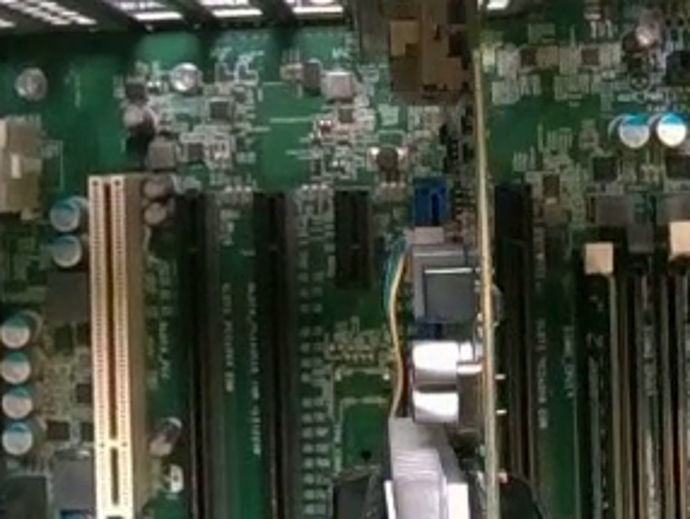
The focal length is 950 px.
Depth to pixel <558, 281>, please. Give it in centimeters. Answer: 24.6
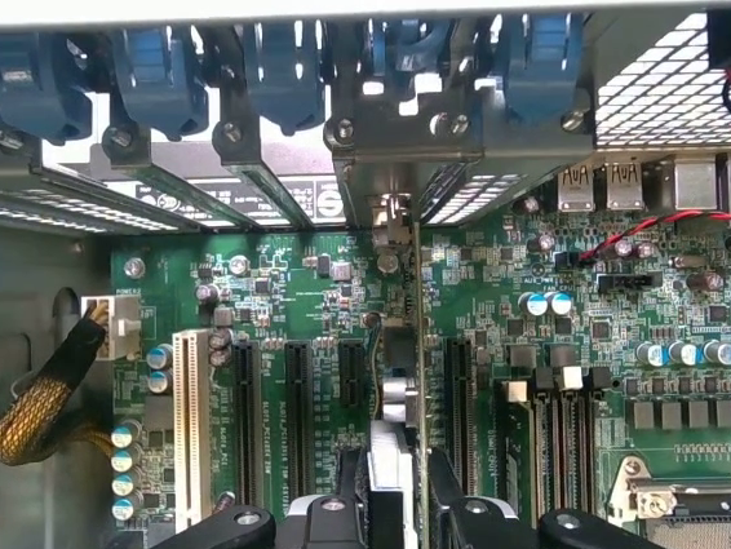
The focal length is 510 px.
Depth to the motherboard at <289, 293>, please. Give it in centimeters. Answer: 20.1
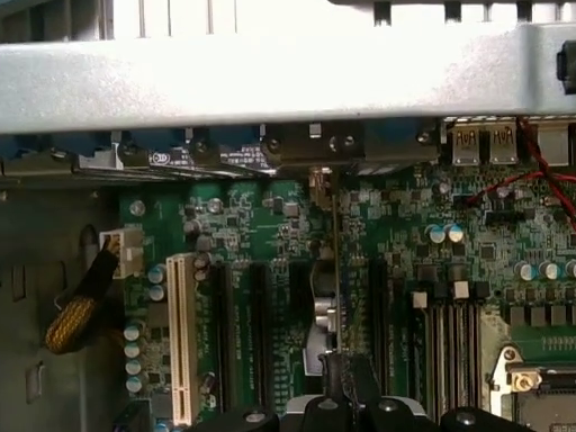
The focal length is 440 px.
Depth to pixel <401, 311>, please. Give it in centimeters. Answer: 23.1
